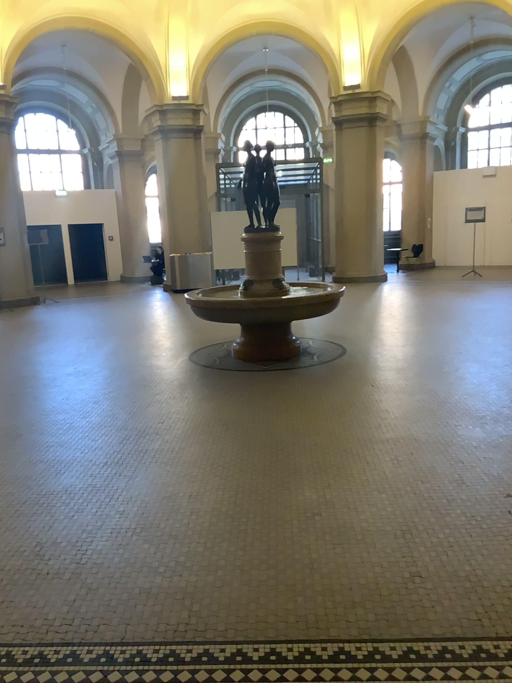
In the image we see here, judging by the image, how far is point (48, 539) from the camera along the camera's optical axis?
290cm

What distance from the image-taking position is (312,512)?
3.06 m

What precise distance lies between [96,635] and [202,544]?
0.72m

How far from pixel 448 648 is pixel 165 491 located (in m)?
1.84

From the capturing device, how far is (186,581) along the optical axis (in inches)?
98.3

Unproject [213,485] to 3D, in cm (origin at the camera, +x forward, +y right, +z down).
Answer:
(344, -25, 92)

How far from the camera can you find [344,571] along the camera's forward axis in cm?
252

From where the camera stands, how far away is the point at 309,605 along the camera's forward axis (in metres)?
2.30

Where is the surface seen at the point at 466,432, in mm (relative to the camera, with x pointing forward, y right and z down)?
(4070, 1523, 706)

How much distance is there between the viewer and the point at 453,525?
284cm

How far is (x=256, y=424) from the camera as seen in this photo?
448 cm

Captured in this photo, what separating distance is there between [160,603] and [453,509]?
1.59 meters

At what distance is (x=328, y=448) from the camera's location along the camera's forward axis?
12.9 ft

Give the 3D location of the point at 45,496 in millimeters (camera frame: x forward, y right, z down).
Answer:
(3383, -1252, 969)

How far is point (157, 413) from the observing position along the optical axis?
482 cm

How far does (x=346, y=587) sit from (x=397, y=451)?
1541mm
